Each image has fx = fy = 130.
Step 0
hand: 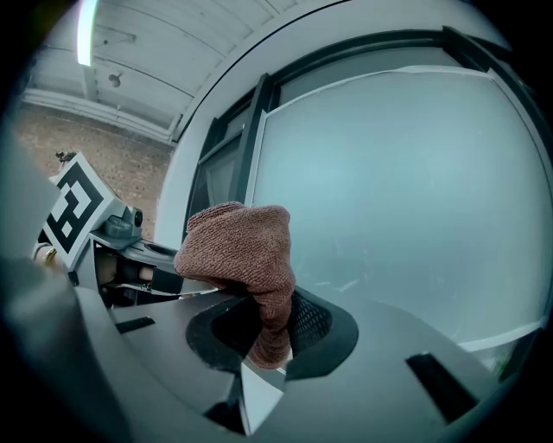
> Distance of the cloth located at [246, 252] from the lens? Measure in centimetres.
7.5
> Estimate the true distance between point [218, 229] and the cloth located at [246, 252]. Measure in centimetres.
2.2
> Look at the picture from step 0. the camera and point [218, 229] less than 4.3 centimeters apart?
No
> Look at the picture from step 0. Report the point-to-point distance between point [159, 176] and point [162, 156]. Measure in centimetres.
36.9
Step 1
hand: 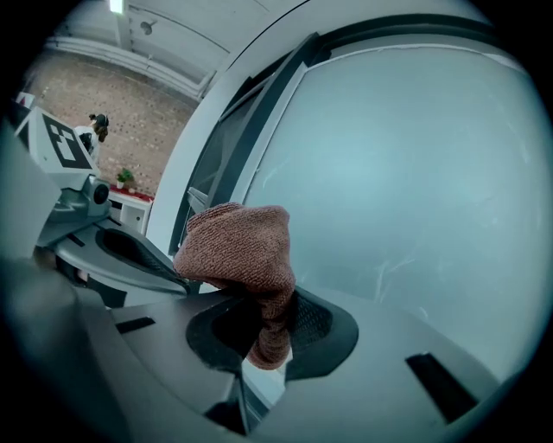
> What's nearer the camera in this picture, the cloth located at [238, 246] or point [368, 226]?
cloth located at [238, 246]
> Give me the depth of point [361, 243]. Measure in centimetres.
20.3
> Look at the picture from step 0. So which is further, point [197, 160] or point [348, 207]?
point [197, 160]
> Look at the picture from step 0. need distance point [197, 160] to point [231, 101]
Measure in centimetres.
81.6
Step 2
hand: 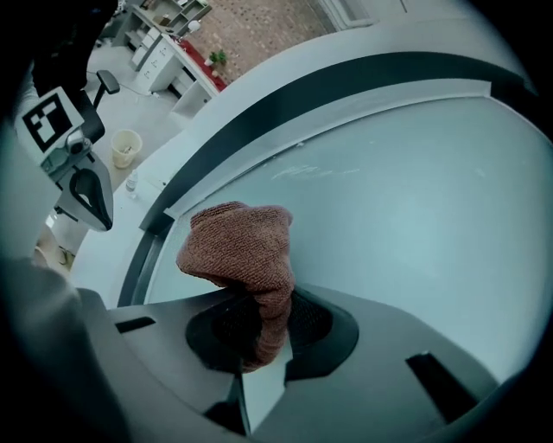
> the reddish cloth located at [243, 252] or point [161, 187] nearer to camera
reddish cloth located at [243, 252]
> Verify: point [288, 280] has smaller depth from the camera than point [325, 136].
Yes
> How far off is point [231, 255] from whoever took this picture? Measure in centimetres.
7.0
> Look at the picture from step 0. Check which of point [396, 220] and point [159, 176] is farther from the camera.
point [159, 176]
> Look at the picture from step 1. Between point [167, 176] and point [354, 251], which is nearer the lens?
point [354, 251]
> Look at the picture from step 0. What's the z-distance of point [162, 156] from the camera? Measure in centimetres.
169.8
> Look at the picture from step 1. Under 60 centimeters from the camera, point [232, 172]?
Yes
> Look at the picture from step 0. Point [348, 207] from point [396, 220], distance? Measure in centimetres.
16.5
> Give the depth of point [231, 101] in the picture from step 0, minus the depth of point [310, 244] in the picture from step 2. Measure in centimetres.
106.9
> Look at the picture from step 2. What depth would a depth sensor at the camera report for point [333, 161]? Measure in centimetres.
16.9
